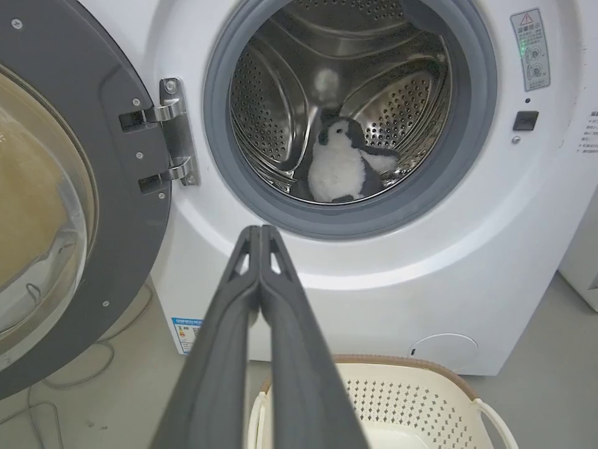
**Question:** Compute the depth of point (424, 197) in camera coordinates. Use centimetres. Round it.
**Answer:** It's 41 cm away.

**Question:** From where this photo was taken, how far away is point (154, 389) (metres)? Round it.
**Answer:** Roughly 0.58 m from the viewpoint.

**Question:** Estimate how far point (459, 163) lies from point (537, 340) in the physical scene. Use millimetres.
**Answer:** It comes to 526 mm.

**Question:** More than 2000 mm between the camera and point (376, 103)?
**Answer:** no

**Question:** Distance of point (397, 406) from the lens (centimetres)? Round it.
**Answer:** It's about 50 cm away.

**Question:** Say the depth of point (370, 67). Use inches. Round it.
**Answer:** Point (370, 67) sits about 27 in away.

